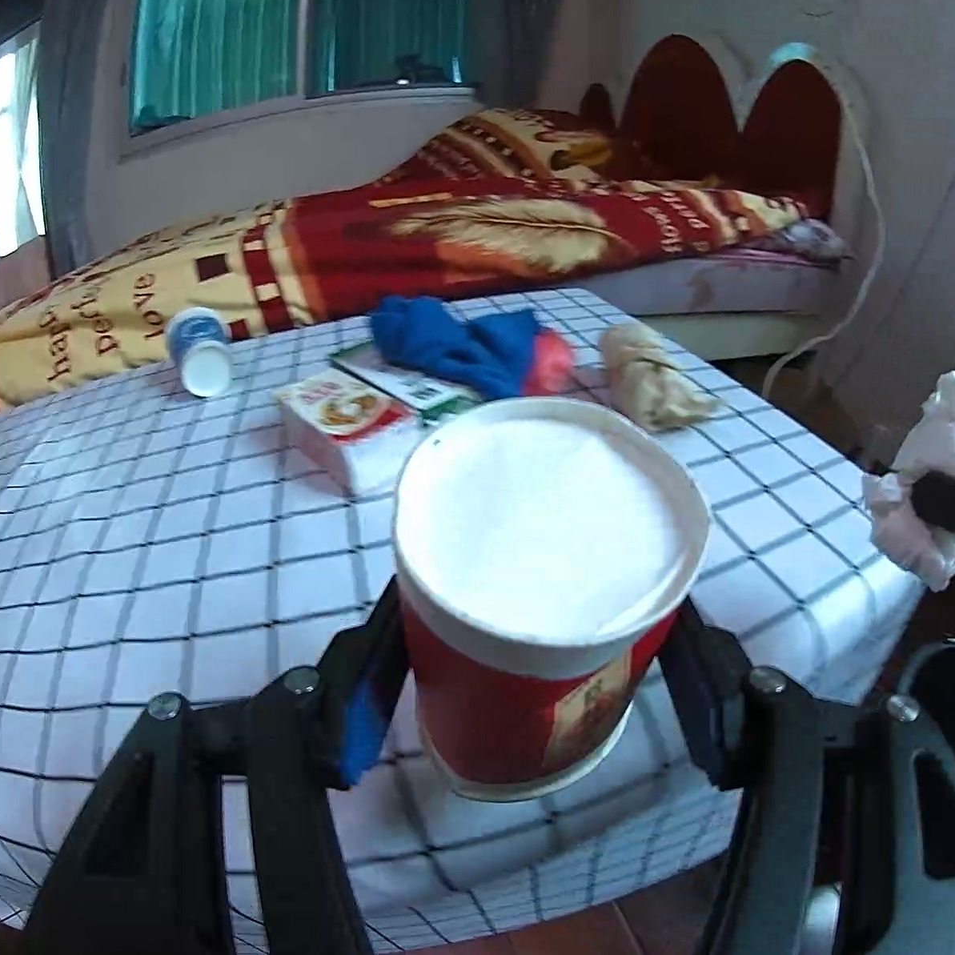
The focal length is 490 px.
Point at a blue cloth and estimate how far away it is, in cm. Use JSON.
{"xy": [489, 353], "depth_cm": 31.2}
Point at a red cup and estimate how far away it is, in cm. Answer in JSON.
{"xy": [525, 696], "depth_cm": 7.6}
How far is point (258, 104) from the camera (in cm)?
133.4
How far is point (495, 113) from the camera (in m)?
1.408
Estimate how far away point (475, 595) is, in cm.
7.0
